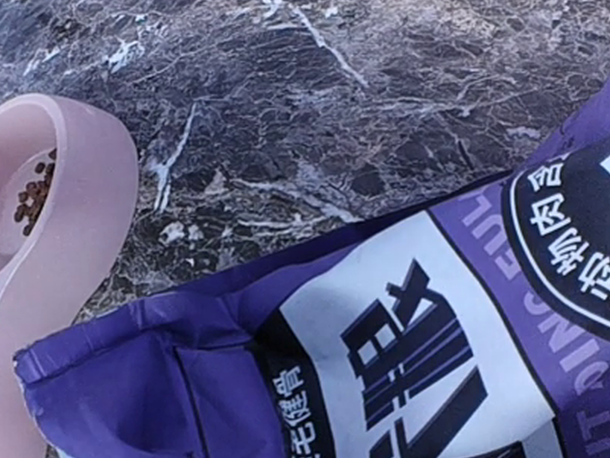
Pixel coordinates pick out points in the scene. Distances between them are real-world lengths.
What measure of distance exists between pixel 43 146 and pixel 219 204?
6.04 inches

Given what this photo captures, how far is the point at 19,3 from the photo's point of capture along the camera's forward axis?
0.454 metres

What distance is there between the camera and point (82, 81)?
1.182 feet

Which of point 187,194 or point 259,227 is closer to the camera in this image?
point 259,227

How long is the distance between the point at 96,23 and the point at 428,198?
30.6cm

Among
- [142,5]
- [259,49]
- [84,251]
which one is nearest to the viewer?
[84,251]

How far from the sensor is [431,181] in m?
0.241

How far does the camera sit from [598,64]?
0.229 m

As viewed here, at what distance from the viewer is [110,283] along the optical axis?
0.289 m

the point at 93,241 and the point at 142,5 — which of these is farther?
the point at 142,5

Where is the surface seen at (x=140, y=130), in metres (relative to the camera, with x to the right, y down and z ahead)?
(-0.104, -0.065, 0.320)

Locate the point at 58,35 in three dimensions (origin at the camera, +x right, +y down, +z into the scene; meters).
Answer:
(-0.209, -0.172, 0.398)

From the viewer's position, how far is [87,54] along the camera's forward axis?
1.214 ft

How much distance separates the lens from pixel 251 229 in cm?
26.7

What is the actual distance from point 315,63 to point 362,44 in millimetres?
29

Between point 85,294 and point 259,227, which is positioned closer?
point 259,227

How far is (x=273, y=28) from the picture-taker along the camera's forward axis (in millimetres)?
307

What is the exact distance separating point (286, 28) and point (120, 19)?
0.153m

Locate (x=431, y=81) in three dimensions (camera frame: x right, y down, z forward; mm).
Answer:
(65, -77, 258)

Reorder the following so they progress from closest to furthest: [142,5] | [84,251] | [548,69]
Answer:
[548,69]
[84,251]
[142,5]

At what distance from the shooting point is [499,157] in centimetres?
23.4

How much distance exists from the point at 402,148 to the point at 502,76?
0.213 ft

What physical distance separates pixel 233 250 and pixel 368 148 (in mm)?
86
